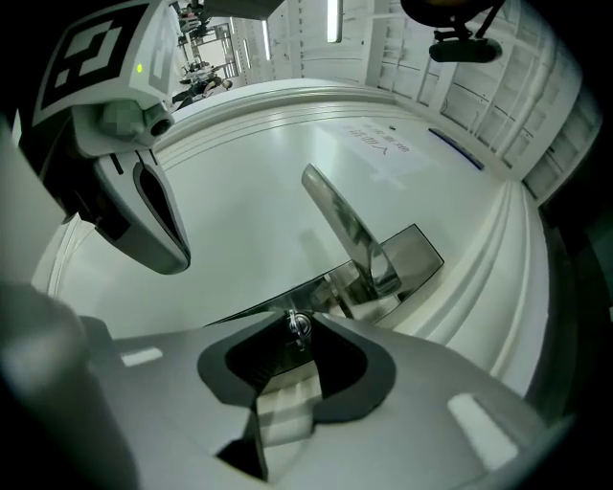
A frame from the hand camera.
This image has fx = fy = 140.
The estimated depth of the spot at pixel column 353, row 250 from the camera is 101 mm.
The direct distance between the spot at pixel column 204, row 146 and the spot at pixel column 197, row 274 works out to 415 mm.
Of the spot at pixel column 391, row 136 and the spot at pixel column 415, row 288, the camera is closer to the spot at pixel column 415, row 288.
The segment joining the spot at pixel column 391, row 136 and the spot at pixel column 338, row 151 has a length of 227 mm.
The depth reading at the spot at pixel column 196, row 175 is 262 mm.
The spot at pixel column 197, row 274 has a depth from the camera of 155 mm.
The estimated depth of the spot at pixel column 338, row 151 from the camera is 276 mm.
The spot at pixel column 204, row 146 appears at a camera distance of 340 mm.
